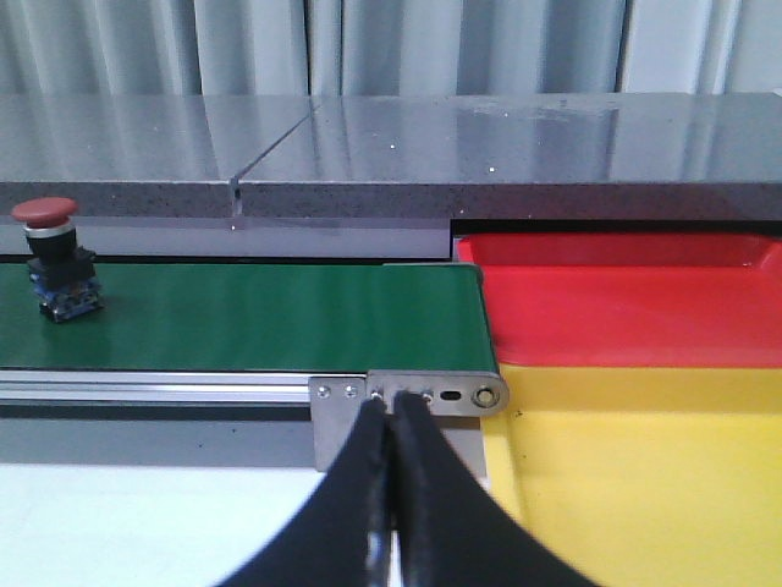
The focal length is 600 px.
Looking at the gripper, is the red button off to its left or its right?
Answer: Confirmed: left.
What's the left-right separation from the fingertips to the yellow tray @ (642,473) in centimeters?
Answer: Estimate: 14.5 centimeters right.
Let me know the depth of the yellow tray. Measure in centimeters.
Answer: 35.7 centimeters from the camera.
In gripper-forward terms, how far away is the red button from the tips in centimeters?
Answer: Approximately 27.2 centimeters.
